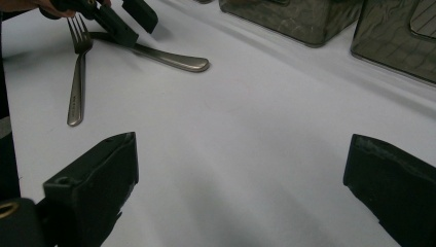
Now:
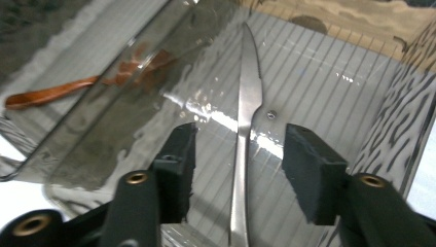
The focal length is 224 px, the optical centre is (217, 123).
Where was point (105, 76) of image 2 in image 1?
out of view
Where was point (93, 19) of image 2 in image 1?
out of view
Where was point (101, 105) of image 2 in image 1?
out of view
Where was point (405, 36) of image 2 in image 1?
out of view
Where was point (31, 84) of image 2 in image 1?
out of view
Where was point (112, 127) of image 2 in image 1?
out of view
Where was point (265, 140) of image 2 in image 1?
out of view
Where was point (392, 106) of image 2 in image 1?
out of view
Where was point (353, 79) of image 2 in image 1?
out of view
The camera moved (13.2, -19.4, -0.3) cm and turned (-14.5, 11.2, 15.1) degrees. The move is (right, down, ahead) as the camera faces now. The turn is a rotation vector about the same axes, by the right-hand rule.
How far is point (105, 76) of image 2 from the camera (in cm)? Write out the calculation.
In image 1: out of view, so can't triangulate
Depth ≈ 14.1 cm
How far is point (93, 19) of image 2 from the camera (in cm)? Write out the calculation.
In image 1: out of view, so can't triangulate
Depth ≈ 27.3 cm
